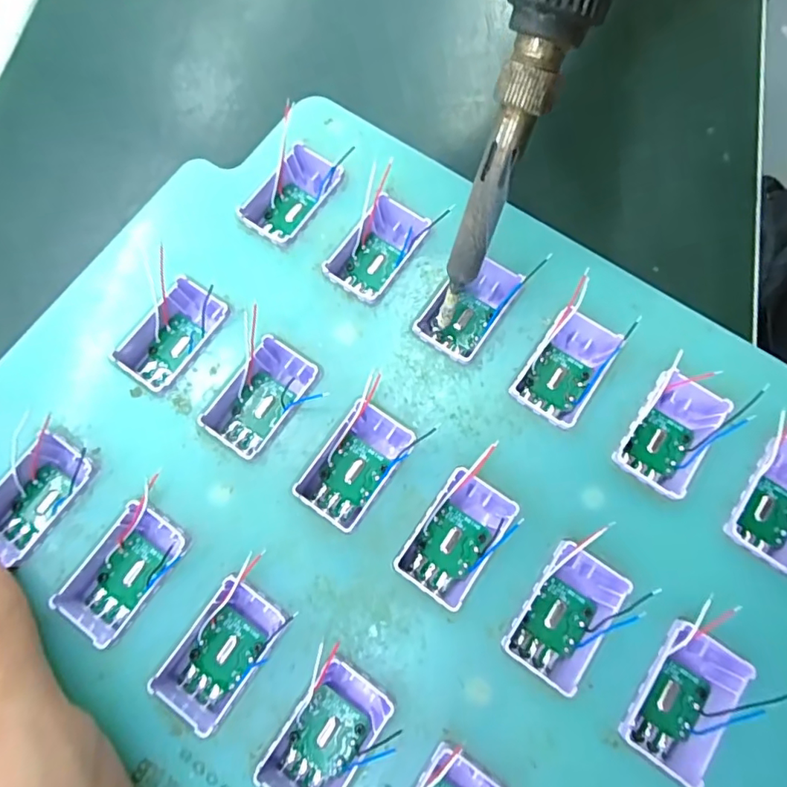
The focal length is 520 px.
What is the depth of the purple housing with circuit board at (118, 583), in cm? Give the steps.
Edges: (167, 519), (78, 629)
True span ≈ 3.6 cm
Span in pixels = √((167 - 78)² + (629 - 519)²) = 141 px
Distance from the camera = focal length · true span / span in pixels = 520 · 3.6 / 141 = 13.3 cm
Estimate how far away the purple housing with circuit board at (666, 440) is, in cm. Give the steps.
Edges: (701, 385), (643, 482)
True span ≈ 3.1 cm
Span in pixels = √((701 - 643)² + (482 - 385)²) = 113 px
Distance from the camera = focal length · true span / span in pixels = 520 · 3.1 / 113 = 14.3 cm
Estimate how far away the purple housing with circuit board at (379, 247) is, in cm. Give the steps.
Edges: (411, 210), (344, 290)
True span ≈ 3.2 cm
Span in pixels = √((411 - 344)² + (290 - 210)²) = 104 px
Distance from the camera = focal length · true span / span in pixels = 520 · 3.2 / 104 = 16.0 cm
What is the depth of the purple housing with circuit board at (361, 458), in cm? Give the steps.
Edges: (390, 416), (318, 513)
True span ≈ 3.3 cm
Span in pixels = √((390 - 318)² + (513 - 416)²) = 121 px
Distance from the camera = focal length · true span / span in pixels = 520 · 3.3 / 121 = 14.2 cm
